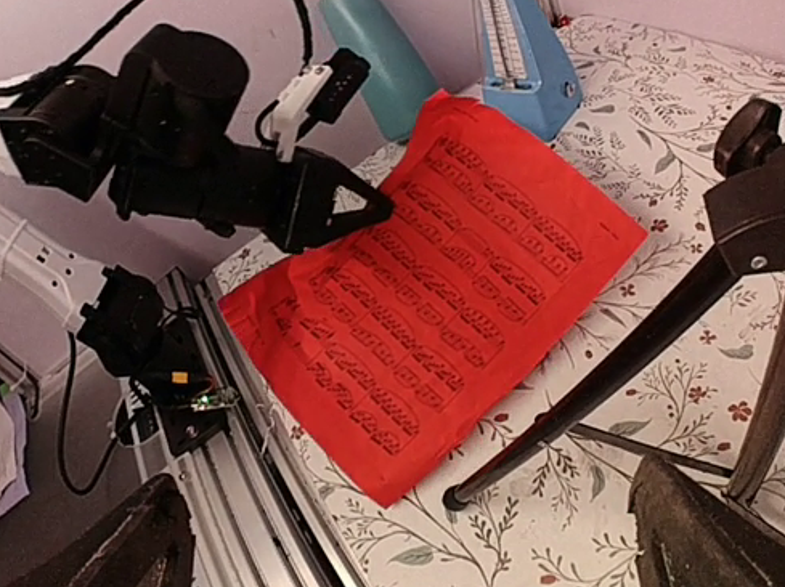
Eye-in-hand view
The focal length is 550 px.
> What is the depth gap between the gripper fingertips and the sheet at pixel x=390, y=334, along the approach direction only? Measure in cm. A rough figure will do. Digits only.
28
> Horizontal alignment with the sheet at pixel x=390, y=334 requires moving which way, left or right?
left
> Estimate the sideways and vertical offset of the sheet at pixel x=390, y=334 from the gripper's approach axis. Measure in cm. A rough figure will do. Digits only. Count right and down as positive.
[-1, 17]
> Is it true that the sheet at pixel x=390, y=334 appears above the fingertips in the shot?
yes
